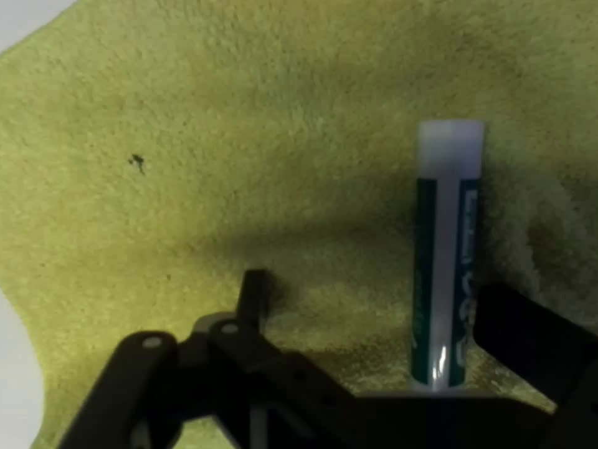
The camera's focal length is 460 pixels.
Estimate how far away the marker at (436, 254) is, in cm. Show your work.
Physical span: about 1.7 cm
Endpoints: (415, 253), (473, 257)
Span in the image = sqrt((473 - 415)^2 + (257 - 253)^2) = 58 px
Depth = focal length * physical span / span in the image = 460 * 1.7 / 58 = 13.5 cm
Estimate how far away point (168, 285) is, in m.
0.17
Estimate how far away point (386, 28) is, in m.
0.14
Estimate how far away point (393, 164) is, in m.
0.14
